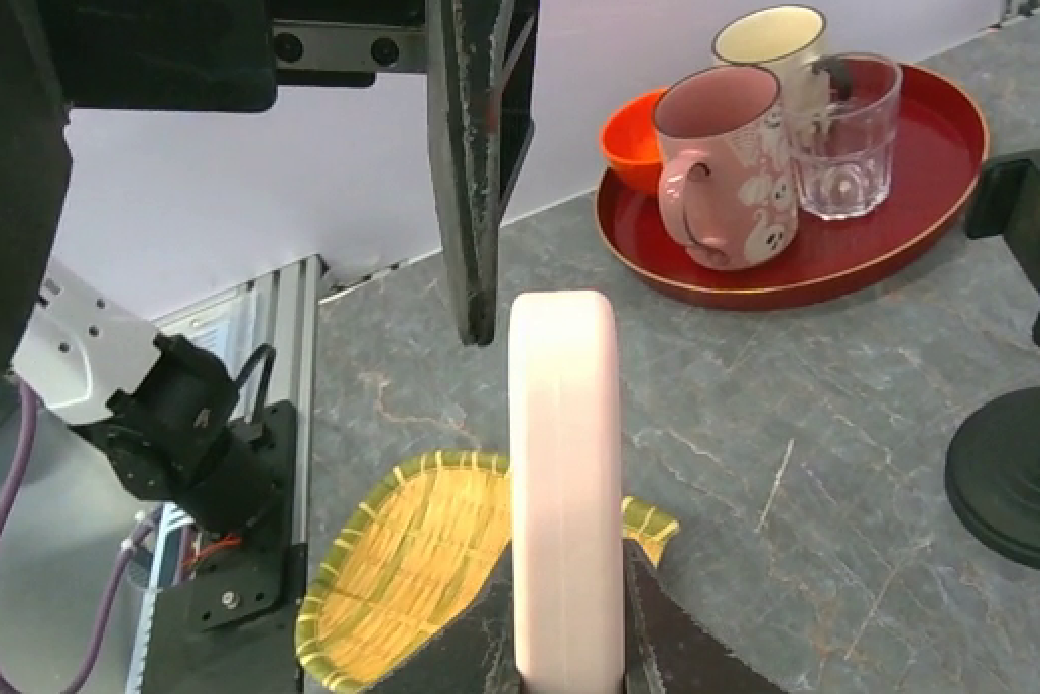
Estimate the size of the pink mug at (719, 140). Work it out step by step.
Real size ≈ 13.6 cm
Edge pixels: (709, 70), (738, 270)
Size in pixels = √((738 − 709)² + (270 − 70)²) = 202 px
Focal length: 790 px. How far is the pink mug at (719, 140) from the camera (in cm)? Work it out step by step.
Distance = focal length × real size / size in pixels = 790 × 13.6 / 202 = 53.2 cm
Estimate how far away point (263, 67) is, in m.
0.159
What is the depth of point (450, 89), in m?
0.120
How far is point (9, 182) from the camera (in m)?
0.115
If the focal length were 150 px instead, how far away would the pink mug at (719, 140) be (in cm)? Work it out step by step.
Distance = focal length × real size / size in pixels = 150 × 13.6 / 202 = 10.1 cm
